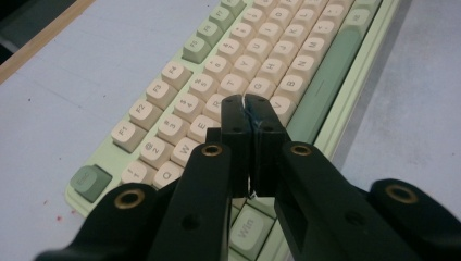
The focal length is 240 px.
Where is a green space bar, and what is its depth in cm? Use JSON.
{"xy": [309, 115], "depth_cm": 14.2}
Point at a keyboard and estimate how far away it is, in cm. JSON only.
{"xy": [287, 51], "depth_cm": 16.9}
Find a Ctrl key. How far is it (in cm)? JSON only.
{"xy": [90, 181], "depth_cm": 14.5}
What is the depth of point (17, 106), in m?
0.269
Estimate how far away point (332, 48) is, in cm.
16.5
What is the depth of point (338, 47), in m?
0.162
